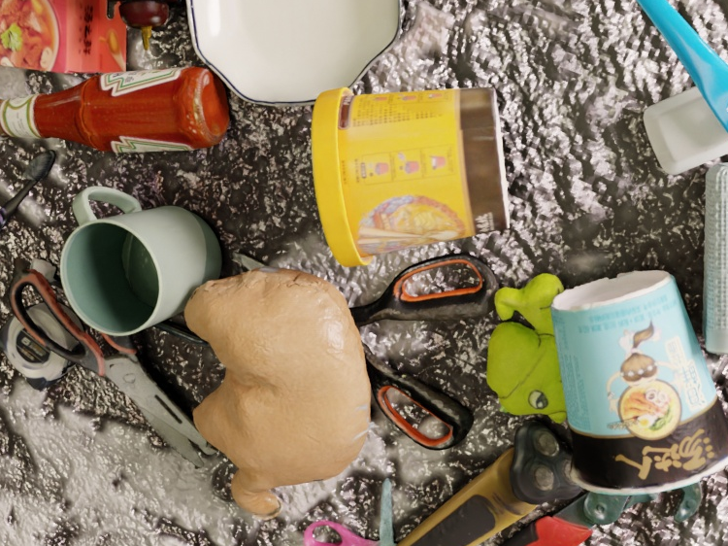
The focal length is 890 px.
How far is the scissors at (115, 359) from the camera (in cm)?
72.4
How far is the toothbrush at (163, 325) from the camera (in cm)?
74.1
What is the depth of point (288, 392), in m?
0.629
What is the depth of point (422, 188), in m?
0.534
